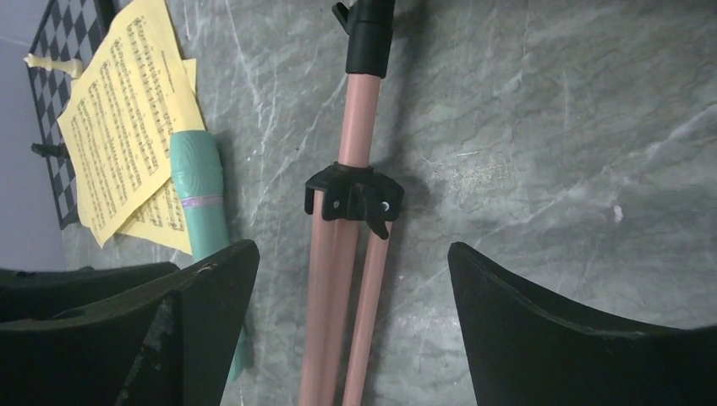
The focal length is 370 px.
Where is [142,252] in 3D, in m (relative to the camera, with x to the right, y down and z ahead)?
(-0.292, 0.067, 0.478)

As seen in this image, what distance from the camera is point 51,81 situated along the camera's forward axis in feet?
1.87

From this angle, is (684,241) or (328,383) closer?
(684,241)

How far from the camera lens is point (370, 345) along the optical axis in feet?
0.87

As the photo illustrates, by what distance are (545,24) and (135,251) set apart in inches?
20.73

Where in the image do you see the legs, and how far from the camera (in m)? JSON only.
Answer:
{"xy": [325, 304], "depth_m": 0.235}

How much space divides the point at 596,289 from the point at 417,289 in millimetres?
102

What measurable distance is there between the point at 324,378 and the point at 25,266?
0.71 meters

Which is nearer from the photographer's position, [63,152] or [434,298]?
[434,298]

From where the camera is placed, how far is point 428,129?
9.00 inches

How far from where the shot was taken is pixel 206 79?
1.197ft

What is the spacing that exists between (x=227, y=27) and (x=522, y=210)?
0.30 m

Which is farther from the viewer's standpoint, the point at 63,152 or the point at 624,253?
the point at 63,152

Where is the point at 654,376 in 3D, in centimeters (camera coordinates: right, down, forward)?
(3.7, 2.3, 4.7)

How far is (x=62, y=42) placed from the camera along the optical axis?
53.2 centimetres

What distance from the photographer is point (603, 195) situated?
177mm

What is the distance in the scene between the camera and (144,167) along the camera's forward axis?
0.41m

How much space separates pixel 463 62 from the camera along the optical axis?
212 millimetres
